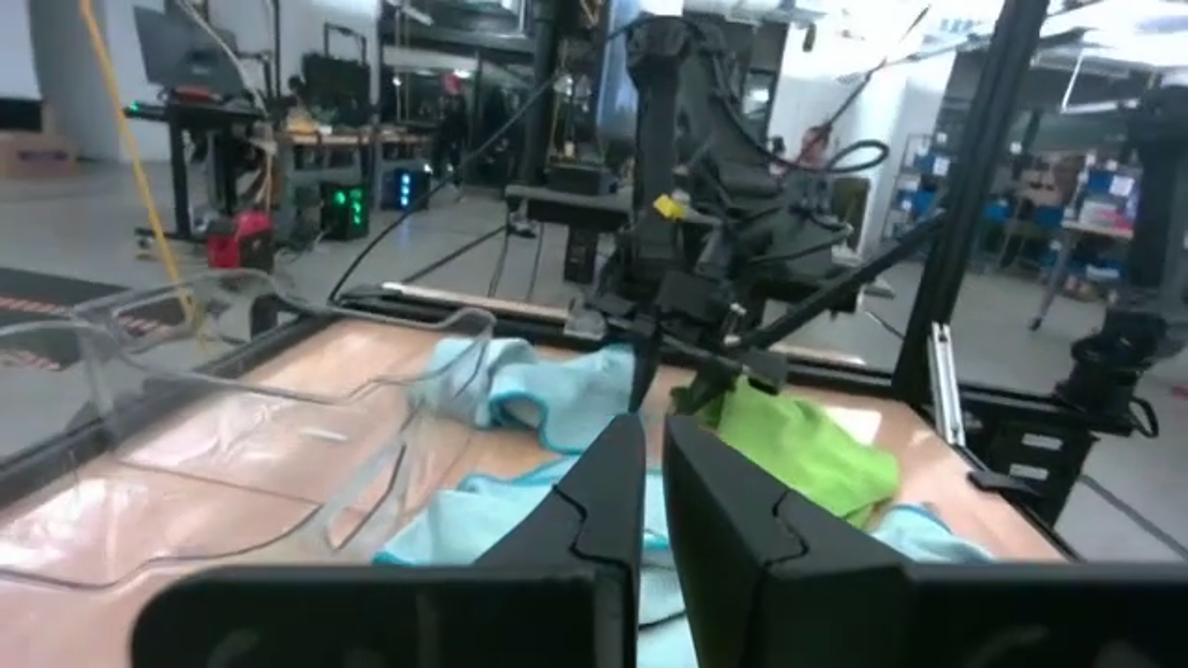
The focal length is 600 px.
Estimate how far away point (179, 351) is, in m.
0.507
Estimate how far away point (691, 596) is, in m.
0.086
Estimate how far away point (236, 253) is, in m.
3.497
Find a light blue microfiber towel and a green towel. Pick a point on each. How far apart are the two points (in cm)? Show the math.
Light blue microfiber towel: pixel (914, 529), depth ≈ 41.2 cm
Green towel: pixel (782, 429), depth ≈ 54.1 cm
Offset in the image plane ≈ 7.3 cm
Depth offset = 54.1 − 41.2 = 12.9 cm
Straight-line distance = √(offset in the image plane² + depth offset²) = √(7.3² + 12.9²) = 14.8 cm
